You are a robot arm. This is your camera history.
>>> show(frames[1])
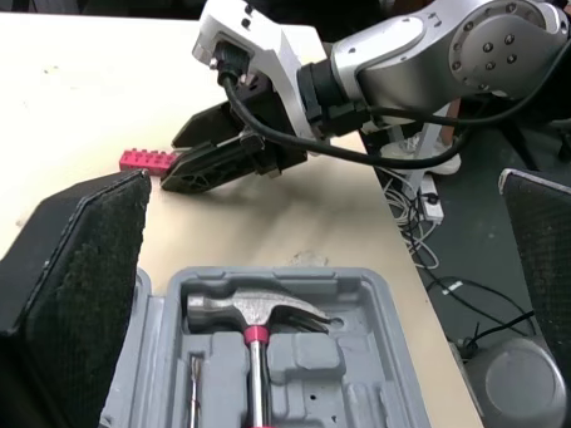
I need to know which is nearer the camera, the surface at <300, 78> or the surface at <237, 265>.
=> surface at <237, 265>
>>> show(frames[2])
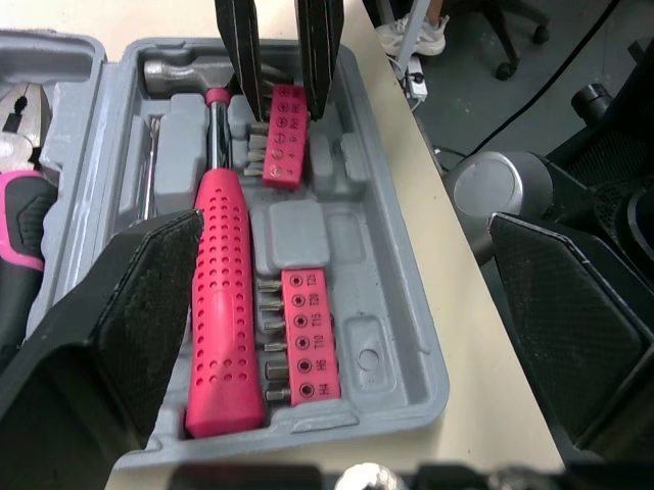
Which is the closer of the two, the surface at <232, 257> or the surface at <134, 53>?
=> surface at <232, 257>
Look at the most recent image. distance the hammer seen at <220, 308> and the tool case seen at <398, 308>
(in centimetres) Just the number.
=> 6
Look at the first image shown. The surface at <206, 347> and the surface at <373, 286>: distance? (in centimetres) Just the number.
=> 9
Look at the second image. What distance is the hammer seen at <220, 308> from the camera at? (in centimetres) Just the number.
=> 12
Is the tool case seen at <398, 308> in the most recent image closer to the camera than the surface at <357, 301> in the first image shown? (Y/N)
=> Y.
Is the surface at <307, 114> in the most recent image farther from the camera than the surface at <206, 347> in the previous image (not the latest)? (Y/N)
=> N.
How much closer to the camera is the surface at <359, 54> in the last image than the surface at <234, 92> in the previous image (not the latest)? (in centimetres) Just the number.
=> 4
